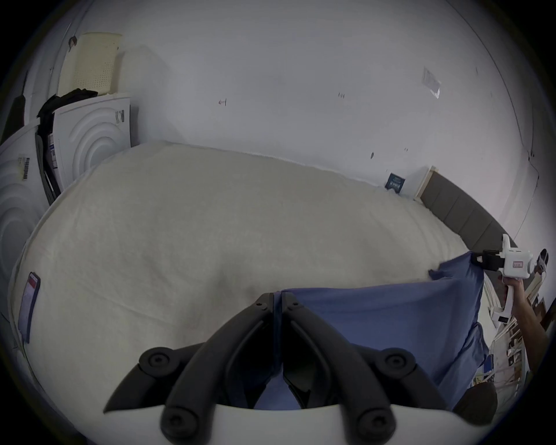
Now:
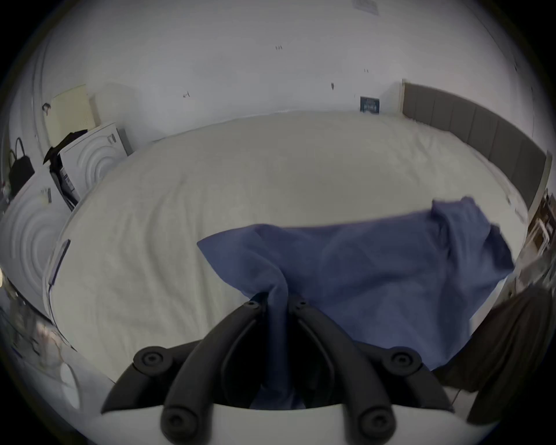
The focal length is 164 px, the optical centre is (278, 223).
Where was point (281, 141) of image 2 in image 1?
[353, 263]
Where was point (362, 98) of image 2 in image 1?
[391, 175]
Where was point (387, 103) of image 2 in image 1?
[410, 185]
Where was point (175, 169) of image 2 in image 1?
[223, 271]
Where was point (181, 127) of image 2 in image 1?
[201, 137]
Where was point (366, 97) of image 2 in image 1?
[395, 175]
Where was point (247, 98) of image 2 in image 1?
[285, 137]
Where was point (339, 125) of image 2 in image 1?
[388, 232]
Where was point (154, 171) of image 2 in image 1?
[177, 242]
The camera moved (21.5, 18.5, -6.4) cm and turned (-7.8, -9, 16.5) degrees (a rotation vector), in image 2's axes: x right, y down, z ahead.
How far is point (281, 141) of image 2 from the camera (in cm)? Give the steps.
In image 1: (353, 263)
Lens distortion: too large to triangulate
Depth by eye ≈ 36.6 cm
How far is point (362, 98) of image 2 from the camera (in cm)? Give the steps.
In image 1: (391, 175)
Lens distortion: too large to triangulate
Depth by eye ≈ 86.6 cm
